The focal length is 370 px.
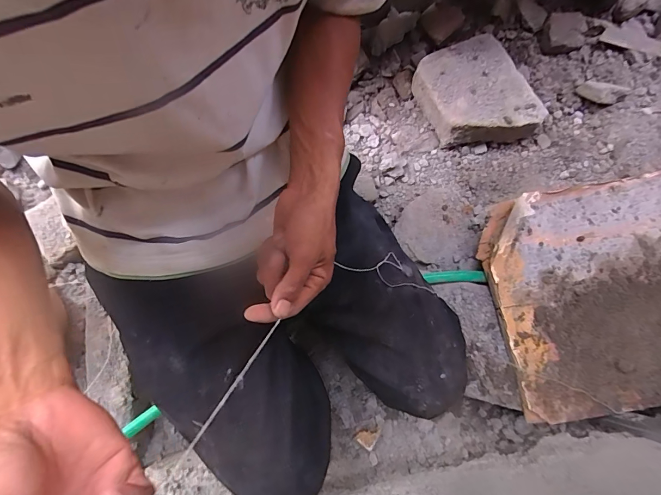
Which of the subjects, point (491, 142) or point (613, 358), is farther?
point (491, 142)

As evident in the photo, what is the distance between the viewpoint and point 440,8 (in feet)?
2.876

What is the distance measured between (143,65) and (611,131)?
3.027 ft

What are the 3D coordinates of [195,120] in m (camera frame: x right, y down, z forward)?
(-0.114, -0.108, 0.314)

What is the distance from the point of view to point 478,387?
2.065ft

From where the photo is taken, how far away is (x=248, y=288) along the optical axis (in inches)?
18.01

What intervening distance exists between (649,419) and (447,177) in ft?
1.743

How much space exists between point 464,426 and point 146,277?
22.71 inches

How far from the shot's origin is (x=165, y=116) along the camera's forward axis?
296 mm

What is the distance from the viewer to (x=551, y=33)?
0.871 m

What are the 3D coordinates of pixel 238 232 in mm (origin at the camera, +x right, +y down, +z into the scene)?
(-112, -18, 452)

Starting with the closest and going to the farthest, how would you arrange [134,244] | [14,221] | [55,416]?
[55,416]
[14,221]
[134,244]

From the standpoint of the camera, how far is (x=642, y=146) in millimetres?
789

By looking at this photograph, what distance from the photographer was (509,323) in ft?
2.059

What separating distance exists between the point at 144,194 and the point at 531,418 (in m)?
0.656

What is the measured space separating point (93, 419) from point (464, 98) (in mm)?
800

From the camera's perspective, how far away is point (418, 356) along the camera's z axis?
17.21 inches

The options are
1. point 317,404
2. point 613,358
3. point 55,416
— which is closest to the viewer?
point 55,416

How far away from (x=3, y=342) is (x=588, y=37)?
3.805 ft

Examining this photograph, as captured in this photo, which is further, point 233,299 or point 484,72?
point 484,72

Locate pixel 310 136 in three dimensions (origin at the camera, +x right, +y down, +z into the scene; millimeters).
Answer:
(-21, -116, 384)

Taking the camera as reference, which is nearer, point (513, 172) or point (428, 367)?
point (428, 367)

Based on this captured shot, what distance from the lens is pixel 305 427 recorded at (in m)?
0.461
